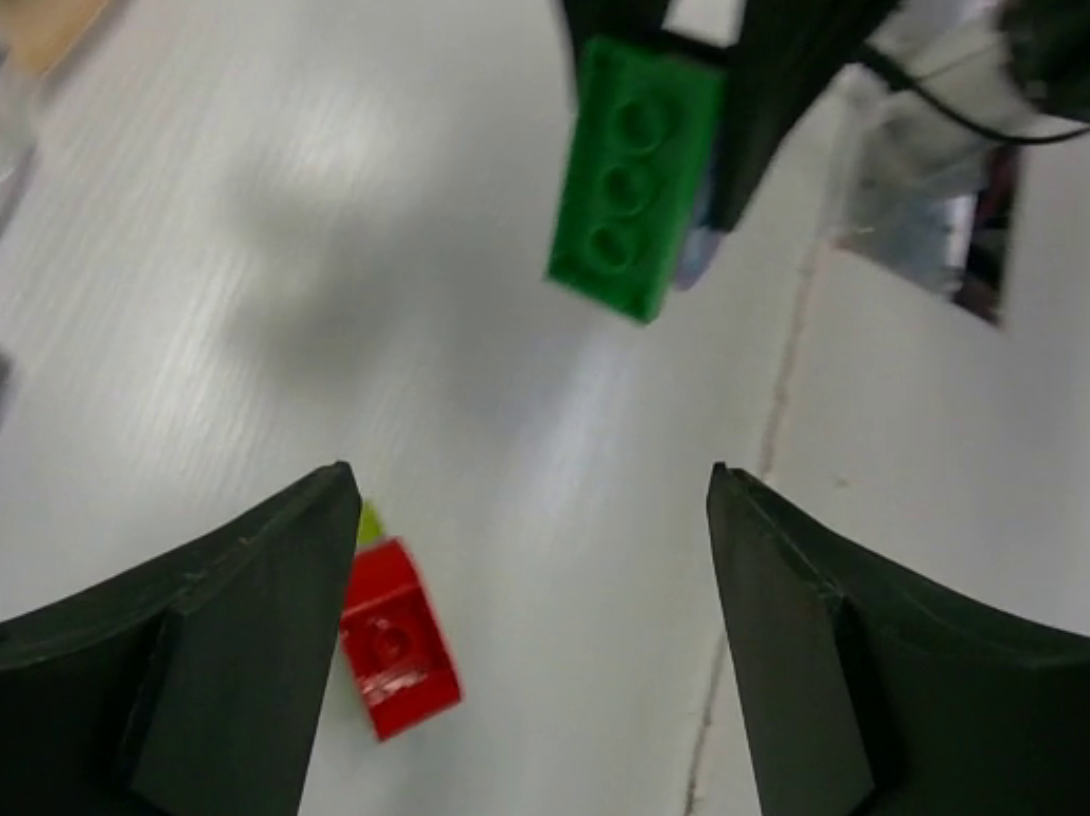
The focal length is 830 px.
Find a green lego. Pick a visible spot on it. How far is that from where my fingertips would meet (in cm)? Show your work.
Where the fingertips would meet: pixel (529, 487), depth ~ 14.9 cm
Green lego: pixel (650, 108), depth ~ 18.5 cm
Forward = object depth - fingertip depth = 18.5 - 14.9 = 3.6 cm
Right of the fingertips ~ 2.5 cm
Down from the fingertips ~ -8.0 cm
Straight-line distance = sqrt(forward**2 + right**2 + down**2) = sqrt(3.6**2 + 2.5**2 + (-8.0)**2) = 9.1 cm
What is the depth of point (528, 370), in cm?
36.6
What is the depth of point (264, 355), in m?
0.33
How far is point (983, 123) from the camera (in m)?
0.41
